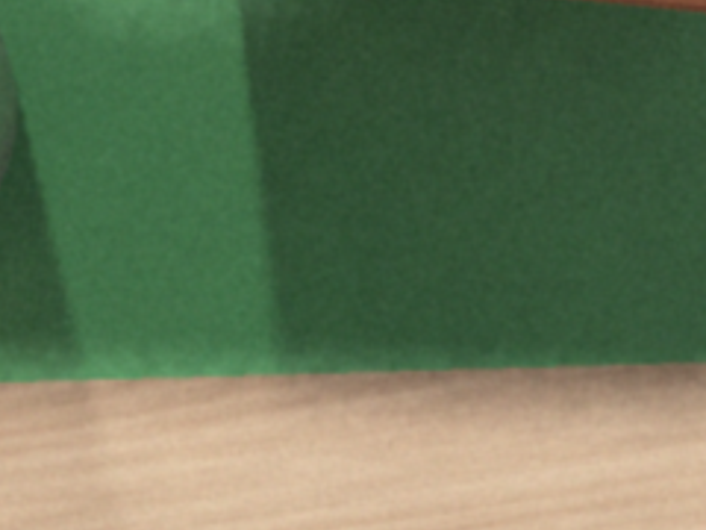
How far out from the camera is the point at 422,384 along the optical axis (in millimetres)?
180

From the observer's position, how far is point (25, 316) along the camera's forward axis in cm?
17.4

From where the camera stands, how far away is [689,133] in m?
0.163

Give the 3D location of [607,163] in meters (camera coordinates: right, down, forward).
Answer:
(0.044, -0.018, 0.164)

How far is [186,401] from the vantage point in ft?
0.594

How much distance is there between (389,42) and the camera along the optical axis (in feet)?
0.512

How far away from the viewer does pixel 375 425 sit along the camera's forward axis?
0.184 meters

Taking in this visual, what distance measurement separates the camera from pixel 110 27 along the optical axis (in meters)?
0.154

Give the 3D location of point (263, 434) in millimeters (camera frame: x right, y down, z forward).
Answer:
(-18, 34, 184)

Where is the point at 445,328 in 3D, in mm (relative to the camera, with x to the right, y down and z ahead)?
(17, 12, 176)

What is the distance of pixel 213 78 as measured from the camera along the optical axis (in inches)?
6.21

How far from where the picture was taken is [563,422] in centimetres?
18.4
